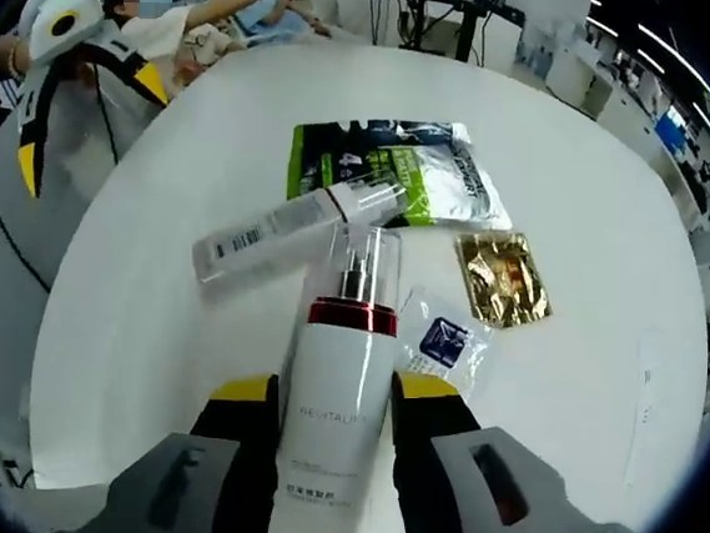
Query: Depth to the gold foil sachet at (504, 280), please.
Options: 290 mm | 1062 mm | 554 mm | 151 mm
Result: 151 mm
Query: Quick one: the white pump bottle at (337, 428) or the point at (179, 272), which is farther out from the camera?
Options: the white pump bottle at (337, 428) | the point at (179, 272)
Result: the point at (179, 272)
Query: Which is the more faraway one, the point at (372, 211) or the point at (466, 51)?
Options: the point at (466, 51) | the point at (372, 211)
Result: the point at (466, 51)
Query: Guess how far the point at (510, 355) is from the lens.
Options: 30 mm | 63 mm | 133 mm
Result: 133 mm
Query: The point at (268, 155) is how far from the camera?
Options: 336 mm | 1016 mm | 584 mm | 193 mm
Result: 193 mm
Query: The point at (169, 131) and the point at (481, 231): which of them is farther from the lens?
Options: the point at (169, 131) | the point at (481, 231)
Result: the point at (169, 131)
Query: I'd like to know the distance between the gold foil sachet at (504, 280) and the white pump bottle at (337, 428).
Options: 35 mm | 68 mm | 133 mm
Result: 133 mm
